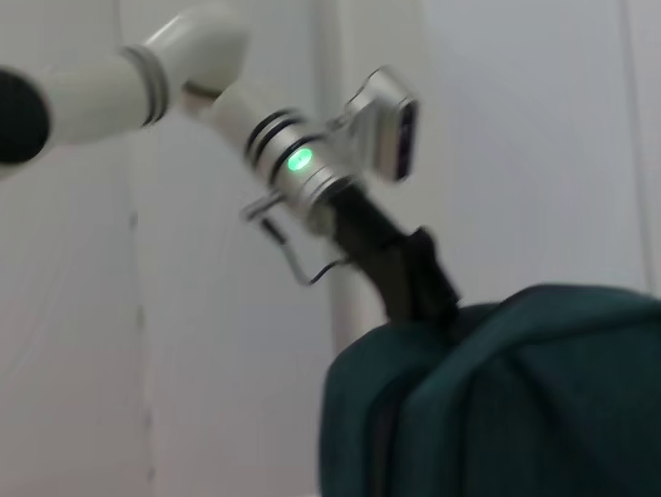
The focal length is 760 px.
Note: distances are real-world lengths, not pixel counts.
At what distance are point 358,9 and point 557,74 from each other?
1.707 ft

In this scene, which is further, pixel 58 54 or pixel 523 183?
pixel 58 54

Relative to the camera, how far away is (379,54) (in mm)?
1181

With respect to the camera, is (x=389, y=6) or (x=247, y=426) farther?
(x=247, y=426)

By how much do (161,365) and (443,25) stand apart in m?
0.779

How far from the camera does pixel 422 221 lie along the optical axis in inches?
43.12

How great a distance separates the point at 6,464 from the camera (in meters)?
1.319

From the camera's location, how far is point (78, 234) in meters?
1.373

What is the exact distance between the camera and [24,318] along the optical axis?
1.346 metres

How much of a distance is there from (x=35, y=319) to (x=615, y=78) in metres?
1.045

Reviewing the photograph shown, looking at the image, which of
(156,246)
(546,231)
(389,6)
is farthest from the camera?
(156,246)

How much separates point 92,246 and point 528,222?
830 mm

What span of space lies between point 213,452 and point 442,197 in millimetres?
667

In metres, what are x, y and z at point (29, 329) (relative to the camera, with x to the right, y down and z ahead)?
(-0.530, 0.143, 1.346)

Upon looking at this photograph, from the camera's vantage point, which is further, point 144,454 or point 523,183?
point 144,454

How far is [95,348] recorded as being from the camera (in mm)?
1367

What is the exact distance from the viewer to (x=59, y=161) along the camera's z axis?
1.372m

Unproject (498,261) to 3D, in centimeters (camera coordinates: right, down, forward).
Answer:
(20.5, 1.6, 92.9)

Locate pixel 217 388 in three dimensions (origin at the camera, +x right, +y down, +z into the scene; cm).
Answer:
(-20.7, 25.7, 139.3)

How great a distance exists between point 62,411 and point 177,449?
0.700 ft

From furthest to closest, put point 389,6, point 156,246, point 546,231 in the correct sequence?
point 156,246 > point 389,6 > point 546,231

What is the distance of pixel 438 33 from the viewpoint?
1016mm

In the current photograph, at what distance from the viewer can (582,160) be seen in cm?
78.5
